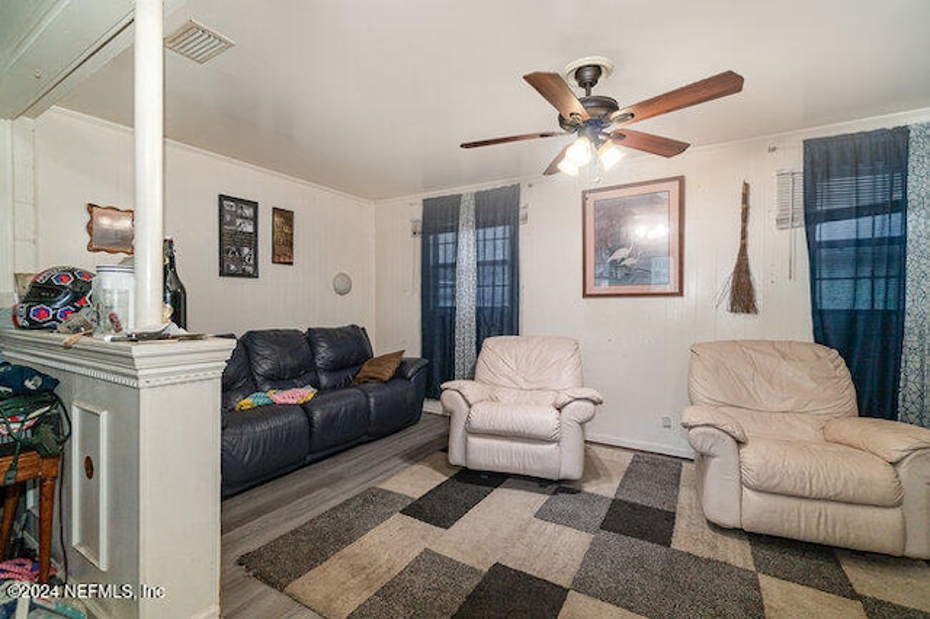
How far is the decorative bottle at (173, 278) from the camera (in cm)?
158.5
